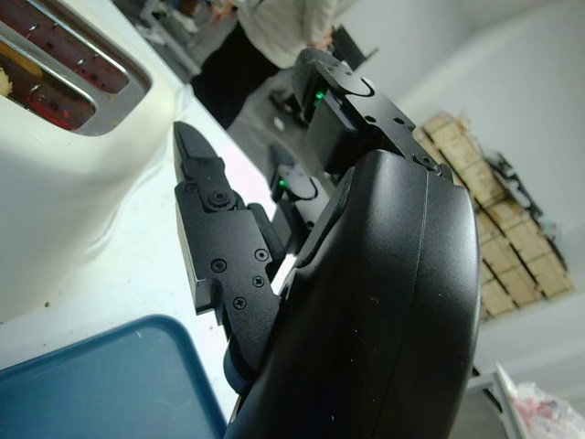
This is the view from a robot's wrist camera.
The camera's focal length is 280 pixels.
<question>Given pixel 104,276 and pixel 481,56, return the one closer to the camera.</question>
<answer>pixel 104,276</answer>
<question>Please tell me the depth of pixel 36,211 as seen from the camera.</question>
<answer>About 4.3 inches.</answer>
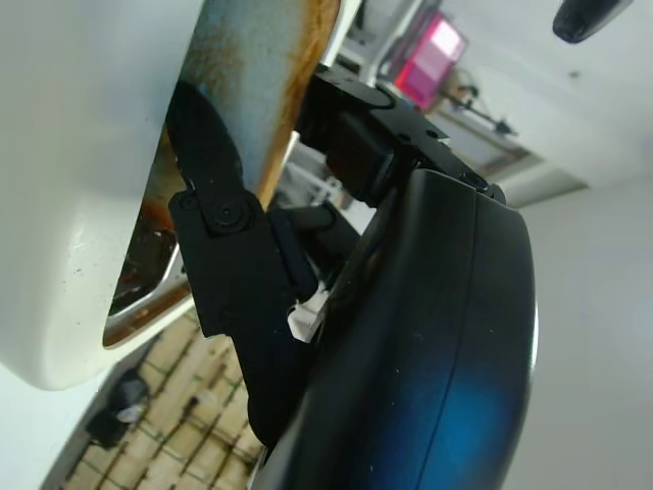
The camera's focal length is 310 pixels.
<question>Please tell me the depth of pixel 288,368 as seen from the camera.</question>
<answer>About 2.6 inches.</answer>
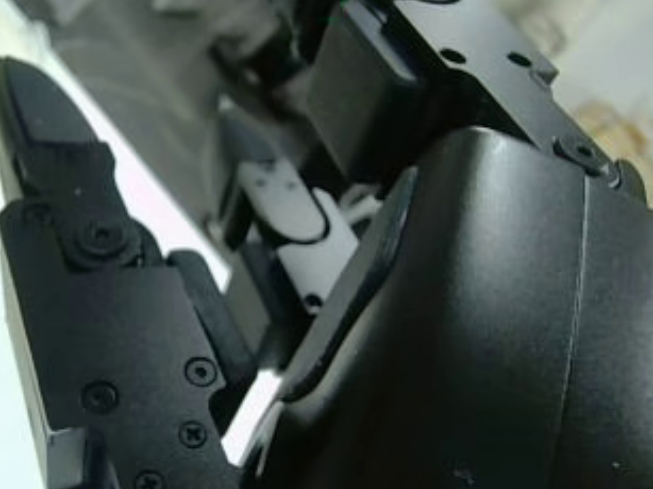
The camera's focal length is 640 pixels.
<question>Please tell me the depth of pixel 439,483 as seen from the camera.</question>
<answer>About 2.2 inches.</answer>
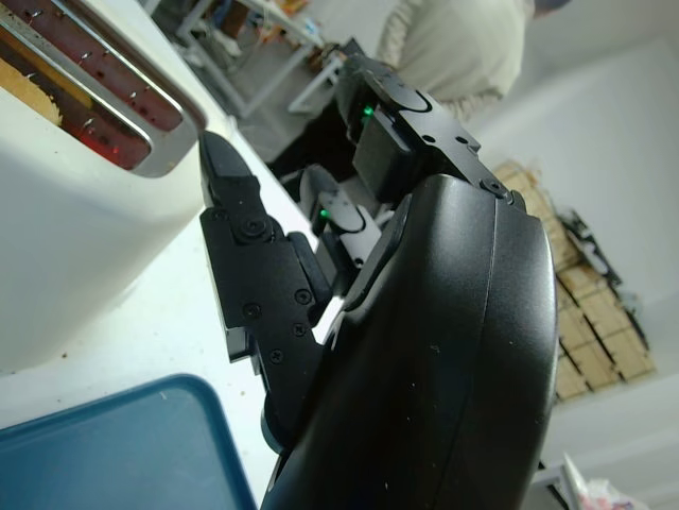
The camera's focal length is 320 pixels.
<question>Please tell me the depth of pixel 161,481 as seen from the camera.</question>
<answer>About 8.2 inches.</answer>
